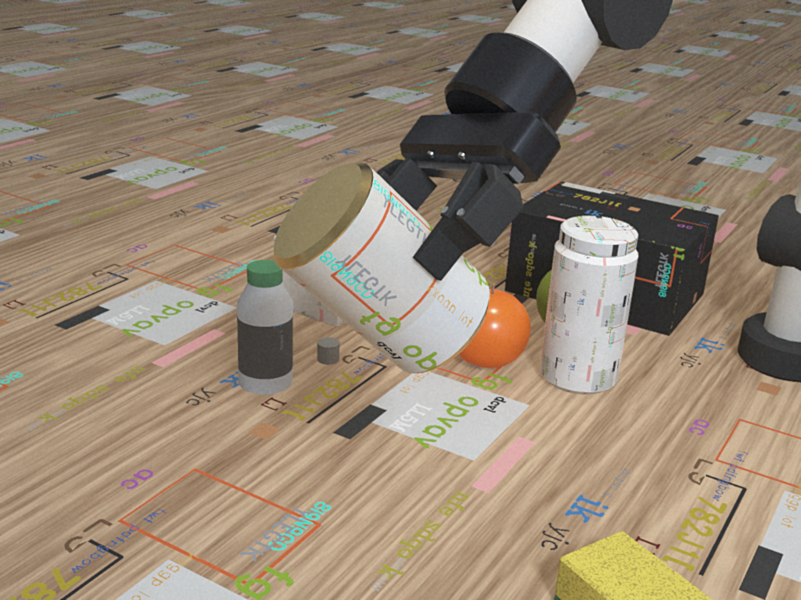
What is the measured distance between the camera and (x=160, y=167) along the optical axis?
4.674ft

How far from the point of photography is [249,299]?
82.7 centimetres

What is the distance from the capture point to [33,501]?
2.311 ft

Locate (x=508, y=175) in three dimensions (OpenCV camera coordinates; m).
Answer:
(0.057, -0.066, 0.526)

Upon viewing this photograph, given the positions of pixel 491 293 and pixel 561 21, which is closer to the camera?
pixel 561 21

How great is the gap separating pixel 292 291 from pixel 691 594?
52.9 centimetres

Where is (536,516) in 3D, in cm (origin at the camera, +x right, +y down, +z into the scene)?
(9.9, 15.7, 71.8)

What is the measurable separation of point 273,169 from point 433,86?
661mm

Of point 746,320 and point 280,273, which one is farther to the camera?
point 746,320

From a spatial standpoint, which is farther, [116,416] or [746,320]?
[746,320]

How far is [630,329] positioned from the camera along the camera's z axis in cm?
101.3

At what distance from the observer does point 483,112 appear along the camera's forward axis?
22.59 inches

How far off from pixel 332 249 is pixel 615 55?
208.2cm

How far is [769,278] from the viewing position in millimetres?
1157

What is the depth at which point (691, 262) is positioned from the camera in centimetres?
100.3

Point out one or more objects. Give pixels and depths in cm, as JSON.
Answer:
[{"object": "bottle", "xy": [264, 330], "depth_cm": 83.1}, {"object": "can", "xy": [378, 270], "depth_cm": 52.1}]

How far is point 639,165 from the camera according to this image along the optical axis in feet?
5.119

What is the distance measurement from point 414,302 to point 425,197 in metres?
0.100
